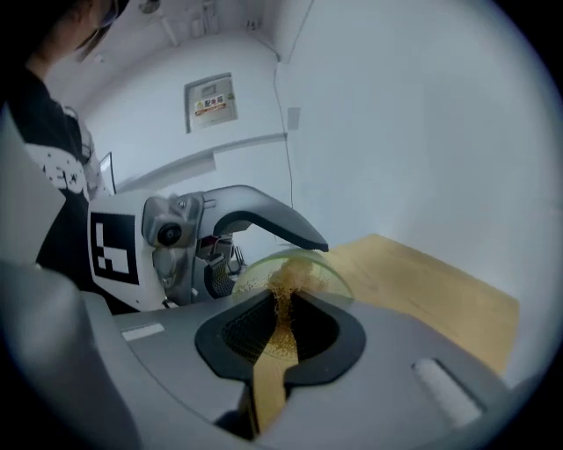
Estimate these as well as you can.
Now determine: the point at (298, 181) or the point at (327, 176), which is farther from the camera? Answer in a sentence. The point at (298, 181) sits farther back.
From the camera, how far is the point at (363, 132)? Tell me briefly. Maybe 447 millimetres.
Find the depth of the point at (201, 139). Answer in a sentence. It's 937 millimetres away.
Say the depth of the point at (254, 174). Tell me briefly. Close to 1116 millimetres.
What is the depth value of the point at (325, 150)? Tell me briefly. 742 millimetres.
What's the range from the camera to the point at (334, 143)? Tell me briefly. About 647 millimetres from the camera.
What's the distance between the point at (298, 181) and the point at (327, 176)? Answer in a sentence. The distance is about 413 millimetres.
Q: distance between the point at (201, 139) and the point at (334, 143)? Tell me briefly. approx 1060 millimetres
